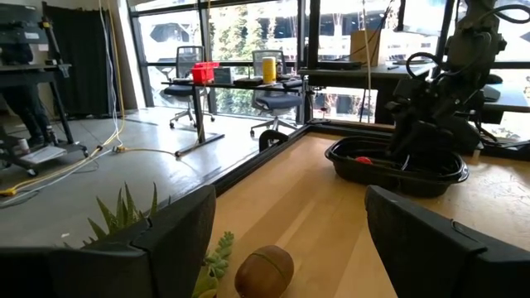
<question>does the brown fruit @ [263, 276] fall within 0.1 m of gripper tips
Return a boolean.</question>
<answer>False</answer>
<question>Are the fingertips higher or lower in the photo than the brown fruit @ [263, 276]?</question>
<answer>Higher</answer>
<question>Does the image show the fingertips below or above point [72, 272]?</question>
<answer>Above</answer>
